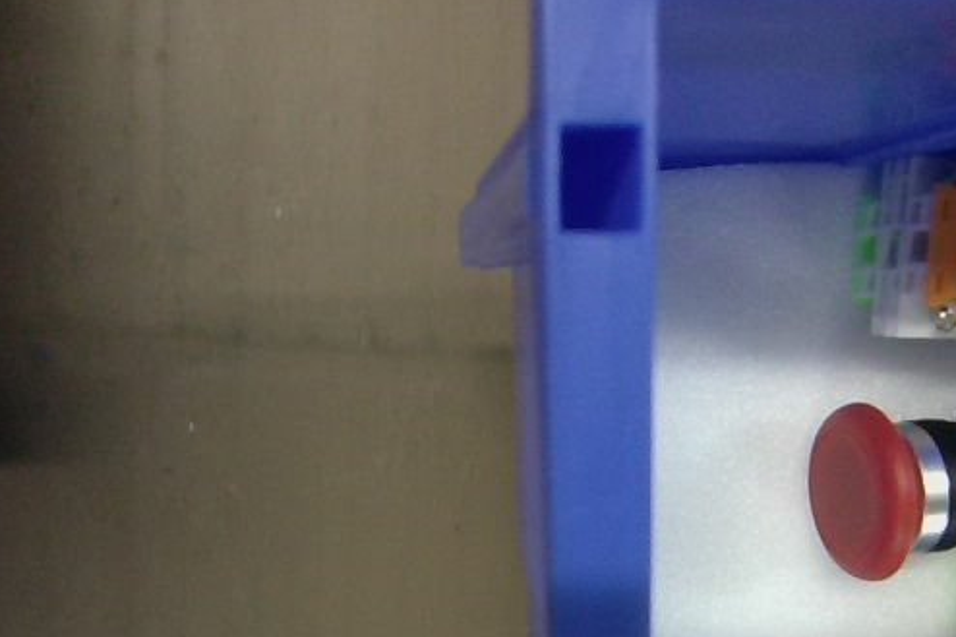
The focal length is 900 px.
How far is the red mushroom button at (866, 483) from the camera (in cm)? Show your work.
Real span ~ 4.7 cm
Edge pixels: (866, 405), (866, 579)
Apparent span = 579 - 405 = 174 px
Depth = focal length * real span / apparent span = 900 * 4.7 / 174 = 24.3 cm
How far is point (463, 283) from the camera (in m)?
0.298
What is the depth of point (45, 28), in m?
0.267
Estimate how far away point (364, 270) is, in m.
0.293
